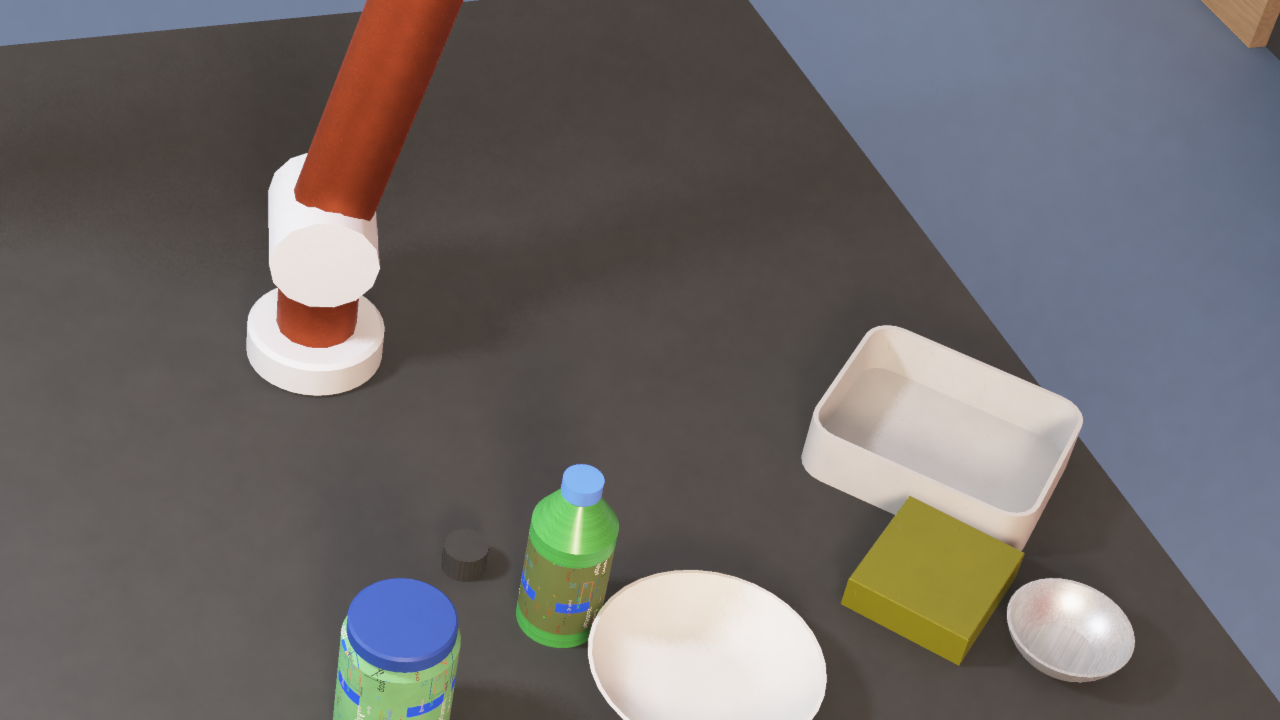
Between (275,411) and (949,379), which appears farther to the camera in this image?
(949,379)

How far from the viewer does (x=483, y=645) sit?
1652mm

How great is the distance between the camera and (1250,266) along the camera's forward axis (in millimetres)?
3237

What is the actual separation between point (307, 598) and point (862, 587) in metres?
0.427

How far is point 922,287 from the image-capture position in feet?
6.750

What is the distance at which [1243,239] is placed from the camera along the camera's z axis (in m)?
3.285

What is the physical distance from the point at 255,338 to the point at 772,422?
441 millimetres

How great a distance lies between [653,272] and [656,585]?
416 millimetres

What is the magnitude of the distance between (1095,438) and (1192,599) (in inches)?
43.60

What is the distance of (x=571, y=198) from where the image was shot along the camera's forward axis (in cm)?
207.8

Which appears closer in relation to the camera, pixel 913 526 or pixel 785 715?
pixel 785 715

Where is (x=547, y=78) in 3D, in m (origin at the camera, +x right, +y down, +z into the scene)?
(-0.093, -0.283, 2.220)

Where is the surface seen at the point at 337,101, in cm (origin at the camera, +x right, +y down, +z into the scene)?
(-23.0, -19.7, 167.9)

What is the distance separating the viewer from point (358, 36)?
164.8cm

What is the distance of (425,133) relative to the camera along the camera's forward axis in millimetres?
2119

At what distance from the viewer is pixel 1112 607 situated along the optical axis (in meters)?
1.741

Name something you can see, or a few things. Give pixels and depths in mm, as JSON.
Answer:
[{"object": "tray", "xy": [941, 435], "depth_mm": 1902}, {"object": "bowl", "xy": [1069, 630], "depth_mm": 1750}]

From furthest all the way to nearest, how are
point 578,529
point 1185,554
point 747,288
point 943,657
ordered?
point 1185,554 > point 747,288 > point 943,657 > point 578,529
